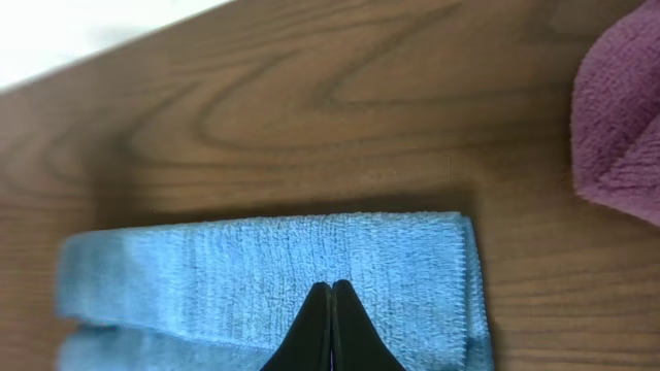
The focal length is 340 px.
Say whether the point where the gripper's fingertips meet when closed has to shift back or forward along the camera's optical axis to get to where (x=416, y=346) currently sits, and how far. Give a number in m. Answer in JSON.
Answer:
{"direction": "forward", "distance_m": 0.082}

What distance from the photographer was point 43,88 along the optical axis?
0.36 m

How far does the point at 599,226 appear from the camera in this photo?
16.0cm

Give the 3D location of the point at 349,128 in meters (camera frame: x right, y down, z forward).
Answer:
(0.014, -0.036, 0.218)

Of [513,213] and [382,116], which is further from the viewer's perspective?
[382,116]

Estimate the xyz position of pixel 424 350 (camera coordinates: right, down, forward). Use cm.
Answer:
(5.1, 8.8, 17.5)

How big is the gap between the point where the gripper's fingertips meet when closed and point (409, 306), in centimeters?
10.0

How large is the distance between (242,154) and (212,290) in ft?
0.32

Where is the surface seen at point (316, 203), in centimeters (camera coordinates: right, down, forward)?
(-0.7, 1.3, 21.9)

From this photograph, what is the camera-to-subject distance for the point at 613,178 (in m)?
0.15

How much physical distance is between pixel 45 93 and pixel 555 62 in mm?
467

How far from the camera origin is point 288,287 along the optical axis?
0.21m

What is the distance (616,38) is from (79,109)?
425 millimetres

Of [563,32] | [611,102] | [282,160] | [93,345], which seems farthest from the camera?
[93,345]

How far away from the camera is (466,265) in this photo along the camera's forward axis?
0.17 m

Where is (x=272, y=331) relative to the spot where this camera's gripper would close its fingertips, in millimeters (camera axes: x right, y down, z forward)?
(-34, 57, 114)

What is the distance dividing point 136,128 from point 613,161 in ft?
1.10

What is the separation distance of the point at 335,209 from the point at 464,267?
0.08 m

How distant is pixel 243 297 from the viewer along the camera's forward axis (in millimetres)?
218

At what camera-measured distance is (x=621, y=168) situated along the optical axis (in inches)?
5.78

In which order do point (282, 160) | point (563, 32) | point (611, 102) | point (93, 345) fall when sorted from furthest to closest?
point (93, 345), point (282, 160), point (563, 32), point (611, 102)

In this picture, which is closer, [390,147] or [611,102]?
[611,102]

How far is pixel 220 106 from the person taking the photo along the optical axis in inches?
10.33

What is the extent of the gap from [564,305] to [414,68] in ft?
0.50

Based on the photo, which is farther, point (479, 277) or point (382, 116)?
point (382, 116)

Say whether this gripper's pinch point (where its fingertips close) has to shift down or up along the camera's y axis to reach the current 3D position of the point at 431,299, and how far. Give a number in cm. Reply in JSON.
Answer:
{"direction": "down", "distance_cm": 2.6}

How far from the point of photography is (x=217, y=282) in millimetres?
224
